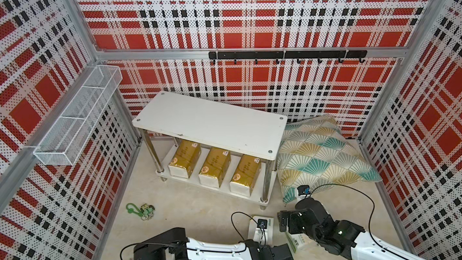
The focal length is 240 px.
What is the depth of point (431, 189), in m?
0.837
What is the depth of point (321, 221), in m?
0.609
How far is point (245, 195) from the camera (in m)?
0.939
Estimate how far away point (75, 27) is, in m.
0.821
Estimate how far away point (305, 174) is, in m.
0.910
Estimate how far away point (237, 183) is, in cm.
89.6
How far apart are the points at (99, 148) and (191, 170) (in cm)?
37.7
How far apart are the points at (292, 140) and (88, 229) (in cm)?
85.9
